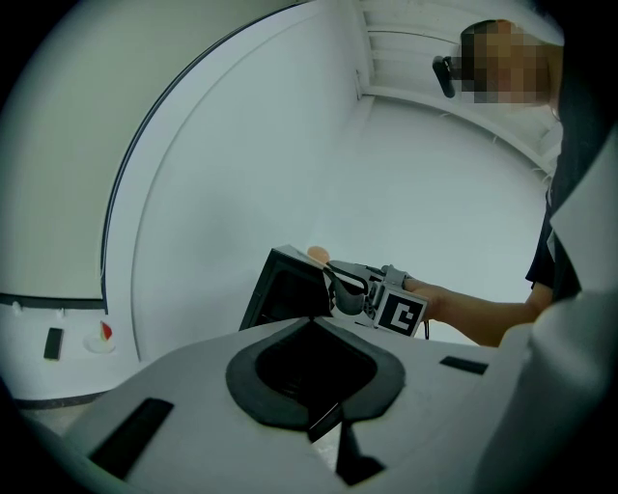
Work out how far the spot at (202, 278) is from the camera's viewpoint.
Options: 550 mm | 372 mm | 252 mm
550 mm
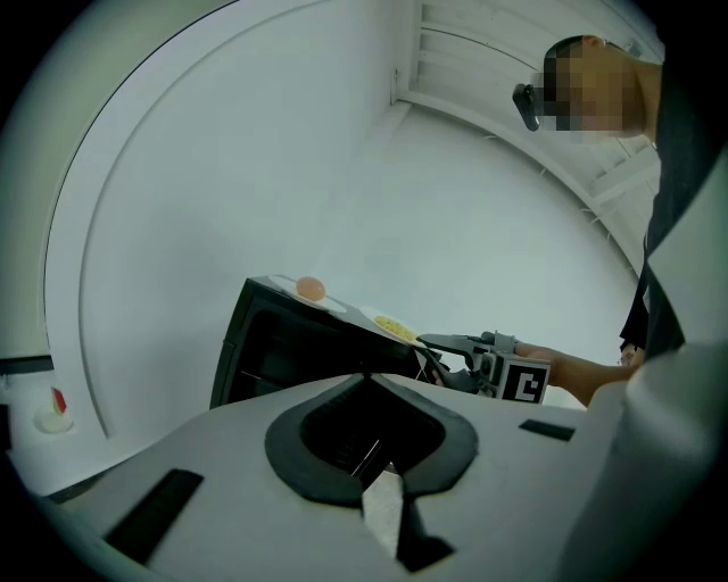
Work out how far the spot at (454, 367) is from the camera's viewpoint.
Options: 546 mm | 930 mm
930 mm
